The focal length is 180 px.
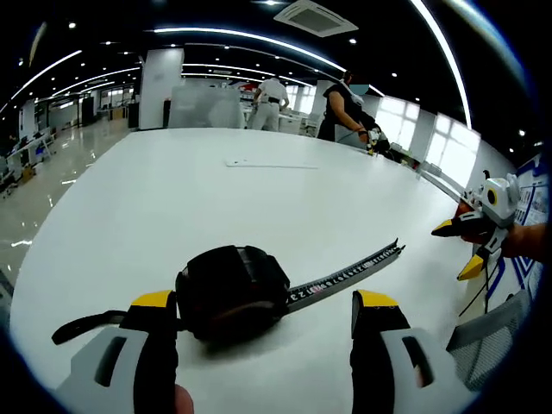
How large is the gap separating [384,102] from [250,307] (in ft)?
22.905

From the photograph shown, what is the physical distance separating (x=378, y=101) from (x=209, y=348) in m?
7.140

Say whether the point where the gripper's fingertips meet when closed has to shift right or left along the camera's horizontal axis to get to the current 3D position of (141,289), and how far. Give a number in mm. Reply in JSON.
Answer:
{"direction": "left", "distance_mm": 145}

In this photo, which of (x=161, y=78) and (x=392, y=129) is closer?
(x=161, y=78)

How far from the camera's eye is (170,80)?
3.139 metres

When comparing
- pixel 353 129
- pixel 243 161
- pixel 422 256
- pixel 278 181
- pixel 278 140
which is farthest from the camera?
pixel 353 129

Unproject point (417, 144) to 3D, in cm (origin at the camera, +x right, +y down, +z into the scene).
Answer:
(435.0, -197.4, 386.0)

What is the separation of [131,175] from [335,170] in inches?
25.49

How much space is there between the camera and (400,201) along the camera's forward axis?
0.524 meters

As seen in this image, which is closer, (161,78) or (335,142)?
(335,142)

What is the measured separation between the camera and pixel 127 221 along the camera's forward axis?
223 millimetres

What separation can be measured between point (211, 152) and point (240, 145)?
0.524 ft

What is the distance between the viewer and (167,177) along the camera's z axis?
1.189ft

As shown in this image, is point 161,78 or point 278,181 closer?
point 278,181

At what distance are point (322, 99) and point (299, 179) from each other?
250.40 inches

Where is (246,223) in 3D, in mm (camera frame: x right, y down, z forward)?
(-40, 20, 281)

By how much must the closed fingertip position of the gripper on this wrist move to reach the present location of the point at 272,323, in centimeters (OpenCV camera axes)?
(-0.3, 4.4, 2.9)

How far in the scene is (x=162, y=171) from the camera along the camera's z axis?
0.384 metres

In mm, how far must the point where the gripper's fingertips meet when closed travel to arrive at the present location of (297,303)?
72

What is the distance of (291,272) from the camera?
0.216 metres

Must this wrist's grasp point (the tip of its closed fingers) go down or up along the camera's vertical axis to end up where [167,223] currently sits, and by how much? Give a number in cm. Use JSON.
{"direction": "up", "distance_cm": 3.9}

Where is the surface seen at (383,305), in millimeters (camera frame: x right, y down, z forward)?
(64, 55, 80)

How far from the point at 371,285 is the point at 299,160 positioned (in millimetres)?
505

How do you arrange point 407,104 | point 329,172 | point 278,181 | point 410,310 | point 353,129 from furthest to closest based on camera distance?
1. point 407,104
2. point 353,129
3. point 329,172
4. point 278,181
5. point 410,310

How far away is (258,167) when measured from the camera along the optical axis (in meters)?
0.494

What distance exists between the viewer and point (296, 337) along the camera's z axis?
0.473 ft

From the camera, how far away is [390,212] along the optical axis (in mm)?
425
